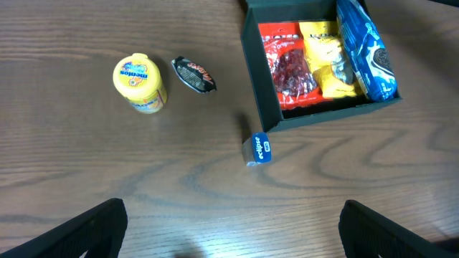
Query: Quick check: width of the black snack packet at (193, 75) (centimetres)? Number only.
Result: 3.7
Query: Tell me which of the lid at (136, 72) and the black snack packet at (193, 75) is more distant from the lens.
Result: black snack packet
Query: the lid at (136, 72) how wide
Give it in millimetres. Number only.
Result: 55
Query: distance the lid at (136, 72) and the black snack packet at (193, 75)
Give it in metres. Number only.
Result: 0.109
